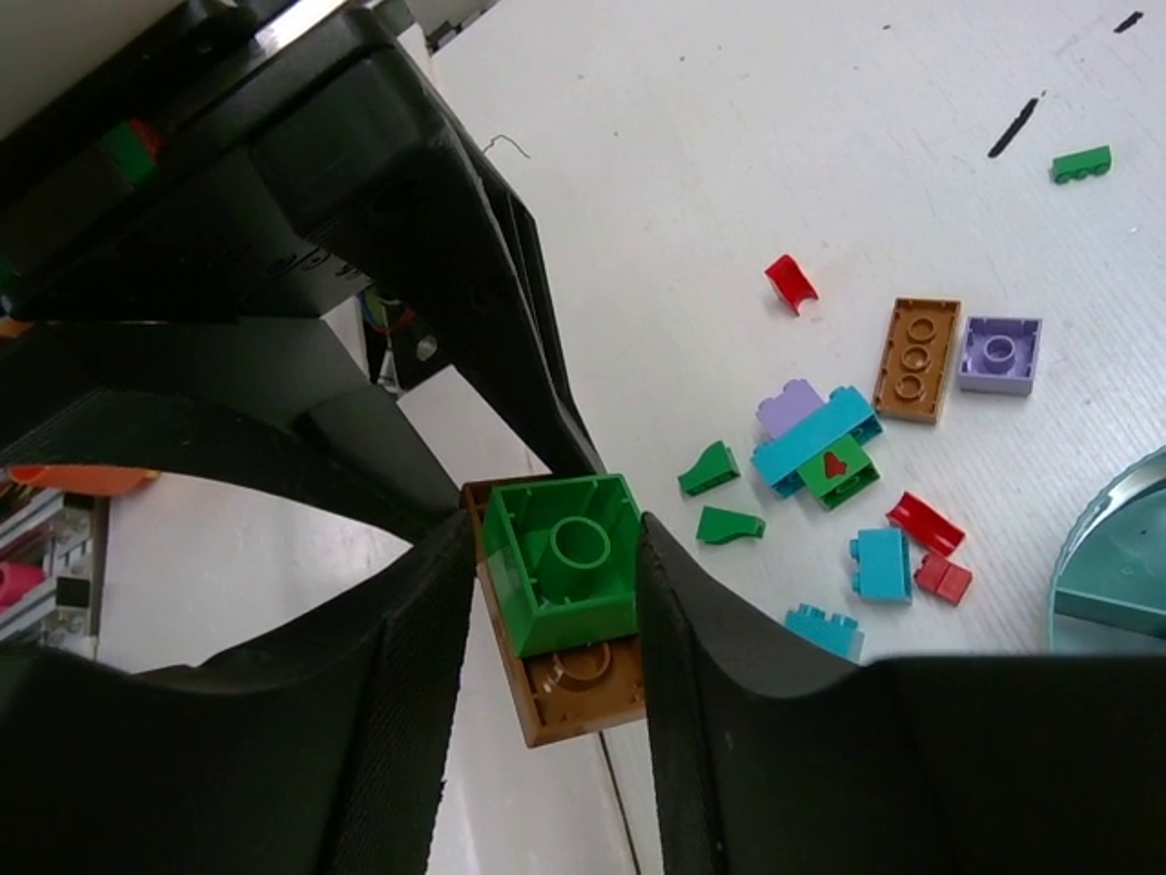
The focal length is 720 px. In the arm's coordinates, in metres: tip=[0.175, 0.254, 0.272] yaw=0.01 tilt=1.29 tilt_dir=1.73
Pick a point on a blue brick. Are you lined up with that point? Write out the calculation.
Blue brick: pixel (882, 560)
Where the gripper would land if lowered vertically: (567, 533)
Error right in the picture ≈ 0.041 m
Error up in the picture ≈ 0.033 m, after correcting for the viewing angle (in raw pixels, the point is below the landing spot)
Picture right, in the arm's axes = (cos(yaw), sin(yaw)) = (cos(0.01), sin(0.01)) = (1.000, 0.010)
Picture up, in the arm's axes = (-sin(yaw), cos(yaw)) = (-0.010, 1.000)
Move = error right × picture right + error up × picture up = 0.041 × (1.000, 0.010) + 0.033 × (-0.010, 1.000) = (0.041, 0.033) m
Goal = tip + move = (0.175, 0.254) + (0.041, 0.033) = (0.216, 0.287) m
Length of the move = √(0.041² + 0.033²) = 0.053 m
Lined up (within 0.02 m)? 0.053 ≥ 0.02, so no
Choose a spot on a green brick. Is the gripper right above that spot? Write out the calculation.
Green brick: pixel (565, 556)
Where the gripper would land if lowered vertically: (567, 533)
Error right in the picture ≈ -0.002 m
Error up in the picture ≈ -0.004 m
Picture right, in the arm's axes = (cos(yaw), sin(yaw)) = (cos(0.01), sin(0.01)) = (1.000, 0.010)
Picture up, in the arm's axes = (-sin(yaw), cos(yaw)) = (-0.010, 1.000)
Move = error right × picture right + error up × picture up = -0.002 × (1.000, 0.010) + (-0.004) × (-0.010, 1.000) = (-0.002, -0.004) m
Goal = tip + move = (0.175, 0.254) + (-0.002, -0.004) = (0.173, 0.250) m
Length of the move = √((-0.002)² + (-0.004)²) = 0.004 m
Lined up (within 0.02 m)? 0.004 < 0.02, so yes
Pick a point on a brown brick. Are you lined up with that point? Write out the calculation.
Brown brick: pixel (587, 684)
Where the gripper would land if lowered vertically: (567, 533)
Error right in the picture ≈ 0.001 m
Error up in the picture ≈ -0.031 m
Picture right, in the arm's axes = (cos(yaw), sin(yaw)) = (cos(0.01), sin(0.01)) = (1.000, 0.010)
Picture up, in the arm's axes = (-sin(yaw), cos(yaw)) = (-0.010, 1.000)
Move = error right × picture right + error up × picture up = 0.001 × (1.000, 0.010) + (-0.031) × (-0.010, 1.000) = (0.001, -0.031) m
Goal = tip + move = (0.175, 0.254) + (0.001, -0.031) = (0.176, 0.223) m
Length of the move = √(0.001² + (-0.031)²) = 0.031 m
Lined up (within 0.02 m)? 0.031 ≥ 0.02, so no
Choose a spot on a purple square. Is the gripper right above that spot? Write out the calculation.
Purple square: pixel (997, 352)
Where the gripper would land if lowered vertically: (567, 533)
Error right in the picture ≈ 0.107 m
Error up in the picture ≈ 0.134 m
Picture right, in the arm's axes = (cos(yaw), sin(yaw)) = (cos(0.01), sin(0.01)) = (1.000, 0.010)
Picture up, in the arm's axes = (-sin(yaw), cos(yaw)) = (-0.010, 1.000)
Move = error right × picture right + error up × picture up = 0.107 × (1.000, 0.010) + 0.134 × (-0.010, 1.000) = (0.106, 0.135) m
Goal = tip + move = (0.175, 0.254) + (0.106, 0.135) = (0.281, 0.389) m
Length of the move = √(0.106² + 0.135²) = 0.172 m
Lined up (within 0.02 m)? 0.172 ≥ 0.02, so no
